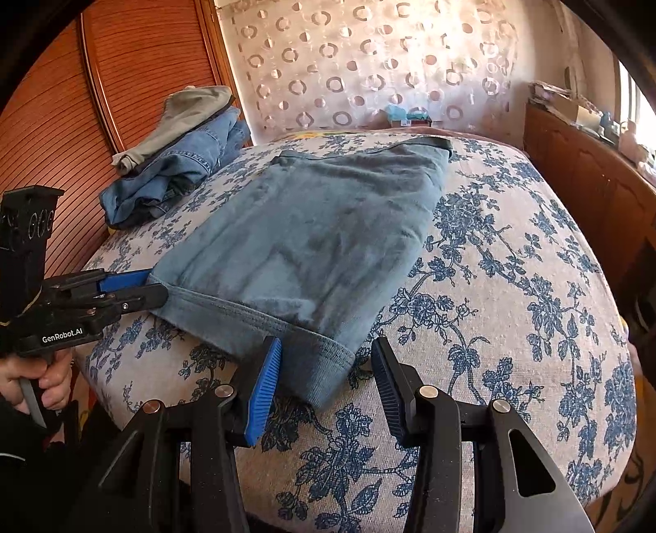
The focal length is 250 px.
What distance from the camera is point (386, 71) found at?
1.39m

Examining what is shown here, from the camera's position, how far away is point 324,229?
0.20 meters

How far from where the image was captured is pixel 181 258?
19.8 cm

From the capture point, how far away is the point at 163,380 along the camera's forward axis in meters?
0.14

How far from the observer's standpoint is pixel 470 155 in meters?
0.28

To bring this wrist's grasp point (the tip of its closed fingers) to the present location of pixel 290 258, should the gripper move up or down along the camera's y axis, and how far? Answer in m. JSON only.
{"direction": "up", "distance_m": 0.053}

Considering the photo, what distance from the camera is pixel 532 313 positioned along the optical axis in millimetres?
123

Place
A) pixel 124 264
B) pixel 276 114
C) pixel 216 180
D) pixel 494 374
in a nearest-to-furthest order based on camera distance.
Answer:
pixel 494 374 < pixel 124 264 < pixel 216 180 < pixel 276 114

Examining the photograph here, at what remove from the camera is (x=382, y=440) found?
0.10 m

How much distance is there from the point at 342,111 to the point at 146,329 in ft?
6.94

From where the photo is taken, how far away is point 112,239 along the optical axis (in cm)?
32.0

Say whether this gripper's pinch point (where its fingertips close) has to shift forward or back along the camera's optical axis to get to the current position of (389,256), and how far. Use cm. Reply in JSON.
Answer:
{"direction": "forward", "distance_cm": 3.4}

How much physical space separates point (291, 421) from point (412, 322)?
0.09 m

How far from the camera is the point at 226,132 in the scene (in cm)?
34.6

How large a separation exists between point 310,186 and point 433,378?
8.30 inches

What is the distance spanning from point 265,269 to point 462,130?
2094 mm

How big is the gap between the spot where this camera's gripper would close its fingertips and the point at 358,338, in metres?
0.02

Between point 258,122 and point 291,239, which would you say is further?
point 258,122

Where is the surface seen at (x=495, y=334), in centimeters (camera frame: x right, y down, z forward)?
(9.7, 3.0, 12.1)

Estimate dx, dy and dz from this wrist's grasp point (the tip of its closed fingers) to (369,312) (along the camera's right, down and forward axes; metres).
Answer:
(0.022, -0.020, 0.010)

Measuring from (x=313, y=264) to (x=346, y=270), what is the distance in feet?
0.08

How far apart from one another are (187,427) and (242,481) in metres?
0.06

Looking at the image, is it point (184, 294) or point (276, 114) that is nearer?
point (184, 294)

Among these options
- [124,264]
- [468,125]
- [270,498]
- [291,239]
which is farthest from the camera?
[468,125]

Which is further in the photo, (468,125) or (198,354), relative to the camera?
(468,125)

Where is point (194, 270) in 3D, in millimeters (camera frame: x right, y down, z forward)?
(-106, -9, 184)

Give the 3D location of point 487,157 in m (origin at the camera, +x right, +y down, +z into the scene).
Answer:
(0.226, -0.176, 0.278)
